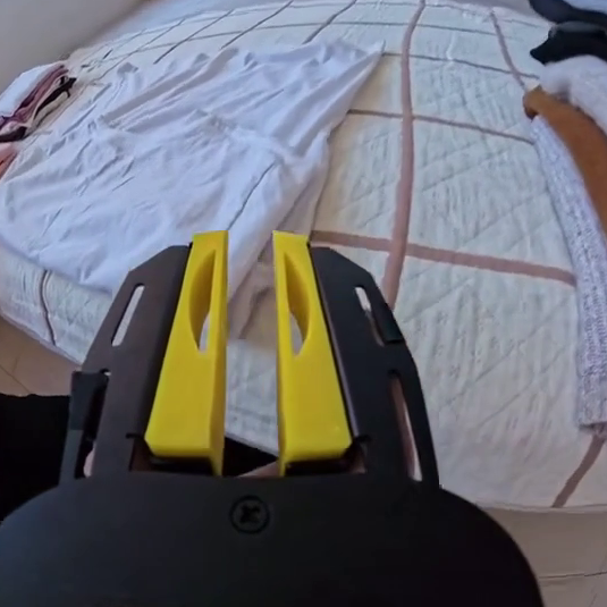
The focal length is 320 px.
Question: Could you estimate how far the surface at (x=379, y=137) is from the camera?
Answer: 30.6 cm

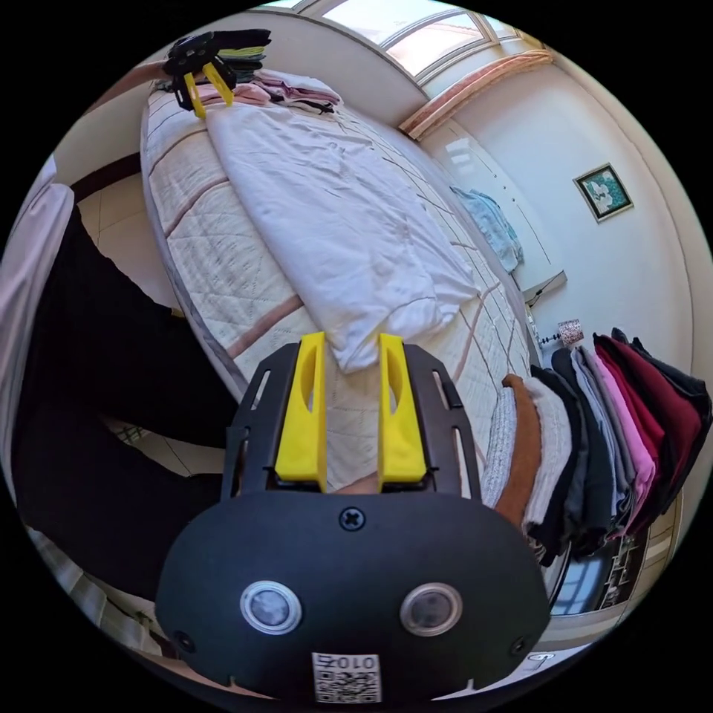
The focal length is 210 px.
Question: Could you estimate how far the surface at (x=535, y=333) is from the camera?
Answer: 158.6 cm

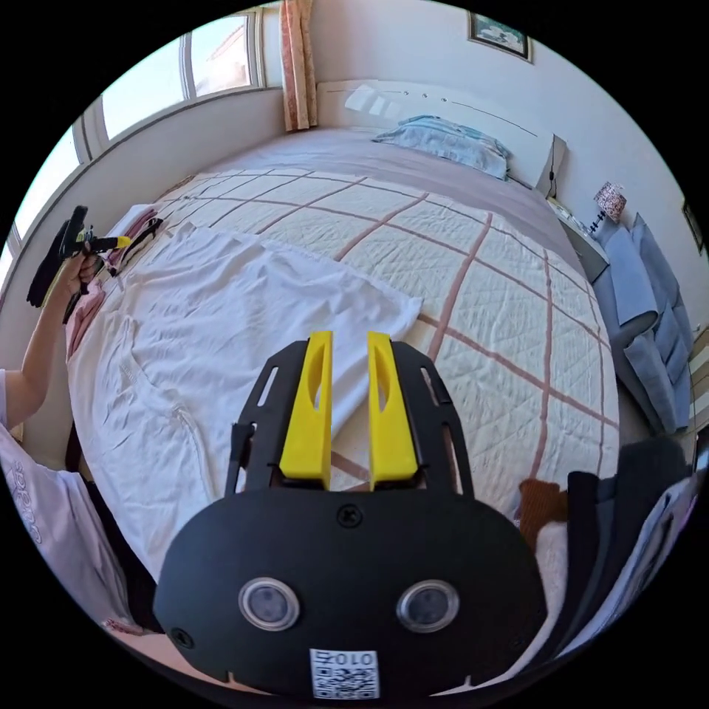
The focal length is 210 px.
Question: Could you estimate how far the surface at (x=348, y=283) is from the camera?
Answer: 27.8 cm

